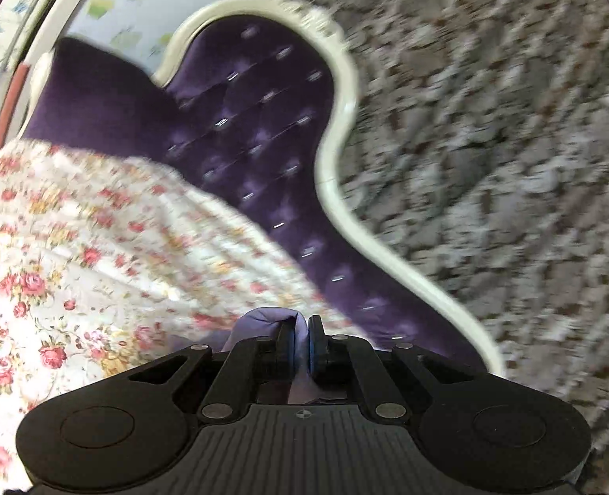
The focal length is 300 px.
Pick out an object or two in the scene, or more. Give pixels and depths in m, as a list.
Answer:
- floral bedspread [90, 246]: 0.255 m
- tufted purple headboard [263, 124]: 0.633 m

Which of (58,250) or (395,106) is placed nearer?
(58,250)

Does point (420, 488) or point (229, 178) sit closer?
point (420, 488)

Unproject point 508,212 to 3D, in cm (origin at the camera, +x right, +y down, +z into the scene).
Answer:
(43.8, -8.0, 51.9)

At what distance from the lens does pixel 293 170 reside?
0.669 m

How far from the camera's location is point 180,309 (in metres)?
0.282

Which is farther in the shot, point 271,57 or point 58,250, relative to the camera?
point 271,57

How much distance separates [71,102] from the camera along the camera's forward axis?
1.108 feet

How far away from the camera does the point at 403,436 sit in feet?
0.163

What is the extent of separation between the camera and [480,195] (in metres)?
0.547

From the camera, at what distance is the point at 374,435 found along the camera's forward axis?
5.1 centimetres

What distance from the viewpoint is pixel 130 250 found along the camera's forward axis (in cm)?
29.0

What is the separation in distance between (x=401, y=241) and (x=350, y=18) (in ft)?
2.026

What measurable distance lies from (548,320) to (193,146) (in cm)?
97.3

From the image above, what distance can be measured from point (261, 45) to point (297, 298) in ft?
1.886

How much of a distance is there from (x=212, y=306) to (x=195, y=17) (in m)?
0.624

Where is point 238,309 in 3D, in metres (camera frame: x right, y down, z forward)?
(-0.094, 0.089, 0.407)

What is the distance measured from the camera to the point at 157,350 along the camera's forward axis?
9.10 inches
